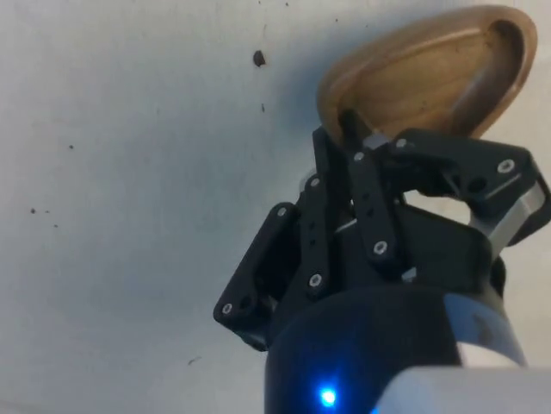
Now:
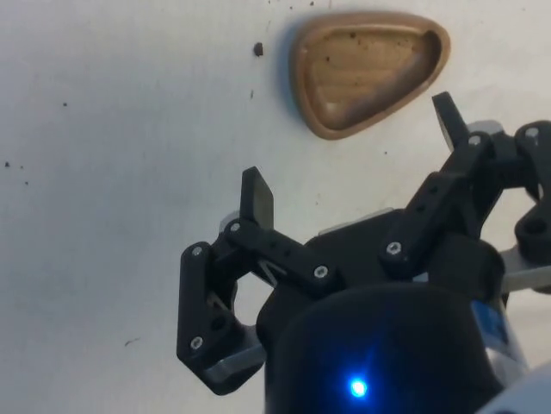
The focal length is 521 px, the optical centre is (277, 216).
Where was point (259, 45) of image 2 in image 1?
[258, 53]
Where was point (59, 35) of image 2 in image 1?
[45, 79]
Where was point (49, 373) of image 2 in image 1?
[125, 389]
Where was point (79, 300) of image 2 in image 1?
[135, 326]
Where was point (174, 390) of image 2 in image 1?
[247, 400]
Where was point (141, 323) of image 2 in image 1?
[200, 342]
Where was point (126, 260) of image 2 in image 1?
[170, 286]
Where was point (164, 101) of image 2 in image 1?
[168, 129]
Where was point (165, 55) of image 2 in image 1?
[158, 82]
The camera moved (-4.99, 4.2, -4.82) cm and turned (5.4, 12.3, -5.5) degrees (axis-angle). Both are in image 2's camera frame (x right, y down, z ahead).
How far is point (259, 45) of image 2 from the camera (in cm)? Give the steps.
Match in image 1: (258, 53)
Lens distortion: small
Without the rotation = (258, 53) rotated by (-5.4, -12.3, 5.5) degrees = (159, 95)
Shift in x = 159 - 259 = -100 px
Pixels from centre = 159 - 277 = -118 px
Depth = (focal length × move right - pixels from centre × move ahead) / shift = (521 × (-4.99) - (-118) × (-4.82)) / (-100) = (-2599.79 - 568.76) / (-100) = -3168.55 / (-100) = 31.7 cm
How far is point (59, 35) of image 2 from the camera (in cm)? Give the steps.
Match in image 1: (45, 79)
Lens distortion: small
Without the rotation = (45, 79) rotated by (-5.4, -12.3, 5.5) degrees = (-83, 87)
Shift in x = -83 - 59 = -142 px
Pixels from centre = -83 - 277 = -360 px
Depth = (focal length × move right - pixels from centre × move ahead) / shift = (521 × (-4.99) - (-360) × (-4.82)) / (-142) = (-2599.79 - 1735.2) / (-142) = -4334.99 / (-142) = 30.5 cm
